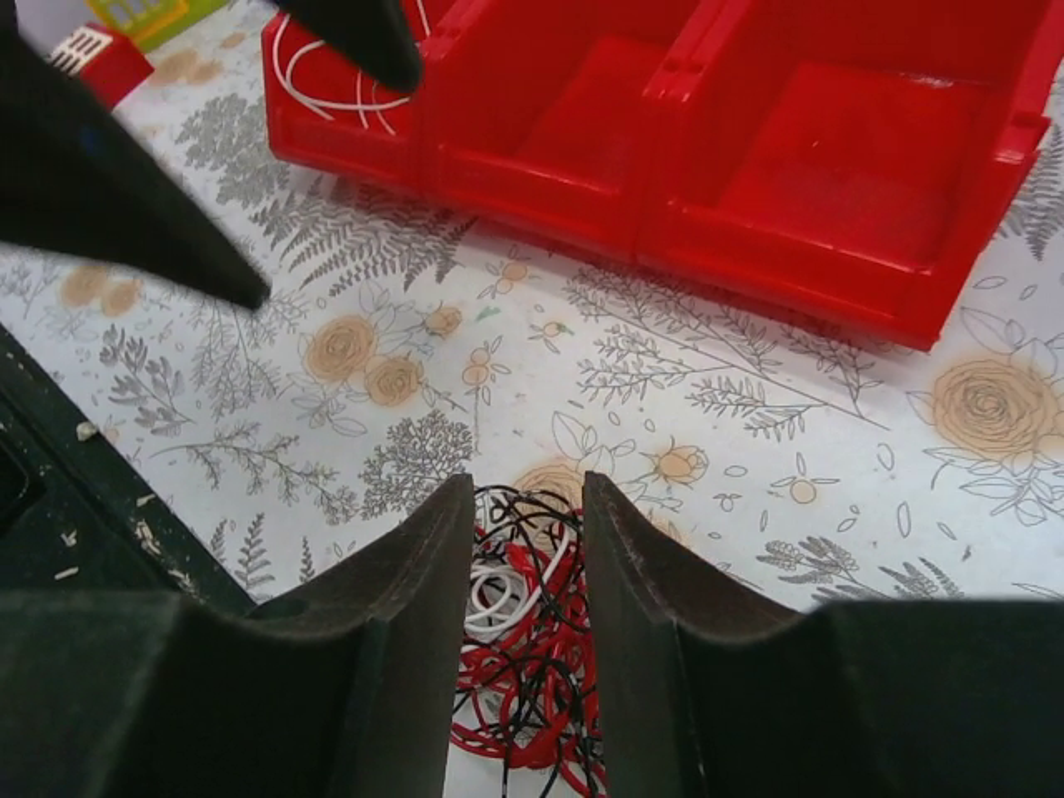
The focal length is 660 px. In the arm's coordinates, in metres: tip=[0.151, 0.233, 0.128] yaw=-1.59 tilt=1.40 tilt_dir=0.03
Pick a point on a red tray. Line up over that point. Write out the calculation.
Red tray: at (822, 158)
Spot straight below the gripper: (610, 603)
Offset right in the picture ≈ 0.115 m
Offset up in the picture ≈ 0.203 m
Picture right, in the arm's axes = (cos(yaw), sin(yaw)) = (cos(-1.59), sin(-1.59)) = (-0.019, -1.000)
Picture up, in the arm's axes = (-sin(yaw), cos(yaw)) = (1.000, -0.019)
Move = offset right · picture right + offset up · picture up = 0.115 · (-0.019, -1.000) + 0.203 · (1.000, -0.019) = (0.201, -0.119) m
Goal = tip + move = (0.151, 0.233) + (0.201, -0.119) = (0.352, 0.114) m
Distance to move = √(0.201² + (-0.119)²) = 0.234 m
Already lined up (within 0.02 m)? 0.234 ≥ 0.02, so no
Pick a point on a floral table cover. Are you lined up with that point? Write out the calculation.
Floral table cover: at (426, 348)
Spot straight below the gripper: (610, 603)
Offset right in the picture ≈ -0.084 m
Offset up in the picture ≈ 0.128 m
Picture right, in the arm's axes = (cos(yaw), sin(yaw)) = (cos(-1.59), sin(-1.59)) = (-0.019, -1.000)
Picture up, in the arm's axes = (-sin(yaw), cos(yaw)) = (1.000, -0.019)
Move = offset right · picture right + offset up · picture up = -0.084 · (-0.019, -1.000) + 0.128 · (1.000, -0.019) = (0.130, 0.082) m
Goal = tip + move = (0.151, 0.233) + (0.130, 0.082) = (0.281, 0.315) m
Distance to move = √(0.130² + 0.082²) = 0.154 m
Lined up (within 0.02 m)? 0.154 ≥ 0.02, so no
